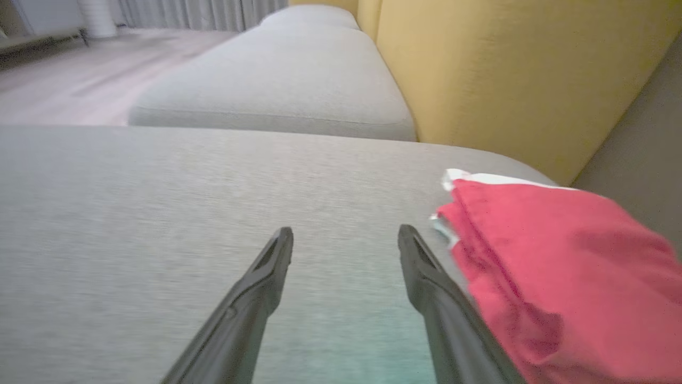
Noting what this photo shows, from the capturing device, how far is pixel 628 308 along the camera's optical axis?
0.398 feet

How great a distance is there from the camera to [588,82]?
1.227 ft

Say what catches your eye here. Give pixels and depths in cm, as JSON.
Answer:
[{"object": "folded red garment", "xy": [559, 256], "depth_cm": 13.8}]

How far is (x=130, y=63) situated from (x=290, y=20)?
1262 mm

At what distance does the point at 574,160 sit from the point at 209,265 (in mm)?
611

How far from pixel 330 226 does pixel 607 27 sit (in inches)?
18.38

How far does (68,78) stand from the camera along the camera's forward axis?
1.518 meters

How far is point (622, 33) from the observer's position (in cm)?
33.1

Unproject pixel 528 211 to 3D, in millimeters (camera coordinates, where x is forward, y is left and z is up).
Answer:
(168, -121, 1)

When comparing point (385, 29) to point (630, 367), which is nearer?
point (630, 367)

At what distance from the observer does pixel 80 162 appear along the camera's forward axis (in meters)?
0.230

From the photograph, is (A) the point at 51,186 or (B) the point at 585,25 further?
(B) the point at 585,25

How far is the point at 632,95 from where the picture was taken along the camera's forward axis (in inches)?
15.37

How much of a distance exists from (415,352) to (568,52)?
0.459 metres

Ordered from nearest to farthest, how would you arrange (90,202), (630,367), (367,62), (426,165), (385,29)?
(630,367)
(90,202)
(426,165)
(367,62)
(385,29)

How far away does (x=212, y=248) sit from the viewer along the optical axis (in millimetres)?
169

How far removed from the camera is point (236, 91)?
484 millimetres

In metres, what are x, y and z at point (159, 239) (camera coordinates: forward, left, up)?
(0.170, 0.119, -0.017)
